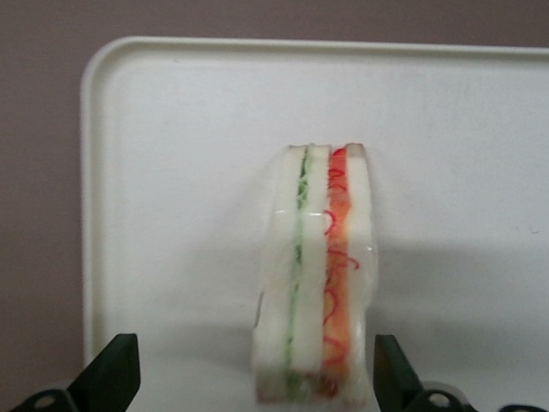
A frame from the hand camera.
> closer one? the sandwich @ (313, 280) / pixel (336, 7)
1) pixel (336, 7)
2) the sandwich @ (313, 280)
2) the sandwich @ (313, 280)
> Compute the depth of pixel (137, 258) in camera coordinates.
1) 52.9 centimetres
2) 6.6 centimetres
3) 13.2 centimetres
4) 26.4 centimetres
4) 26.4 centimetres
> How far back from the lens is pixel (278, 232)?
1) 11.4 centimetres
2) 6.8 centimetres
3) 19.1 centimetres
3) 19.1 centimetres
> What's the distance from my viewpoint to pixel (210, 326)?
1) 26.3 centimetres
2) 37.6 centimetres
1) 26.3 centimetres
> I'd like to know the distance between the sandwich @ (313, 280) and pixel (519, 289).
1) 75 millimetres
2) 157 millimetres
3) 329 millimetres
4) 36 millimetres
2) 157 millimetres
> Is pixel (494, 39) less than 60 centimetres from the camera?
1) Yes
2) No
1) Yes
